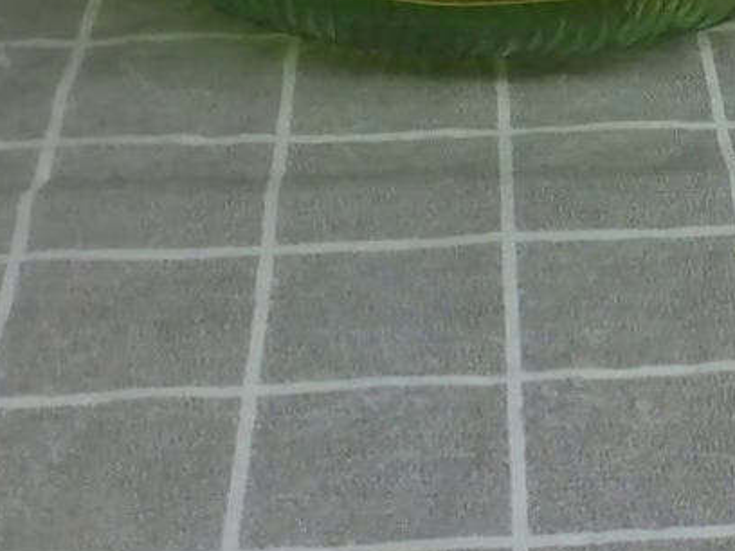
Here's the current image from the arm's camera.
depth reading for the point at x=191, y=8 (inches): 15.7
lens-to-point at x=8, y=348 distance (inches): 12.4
the point at x=4, y=364 observed depth (inches): 12.3
more distant of the point at x=308, y=71 / the point at x=726, y=503: point at x=308, y=71
distance from camera to the point at x=593, y=204 (inches): 13.1
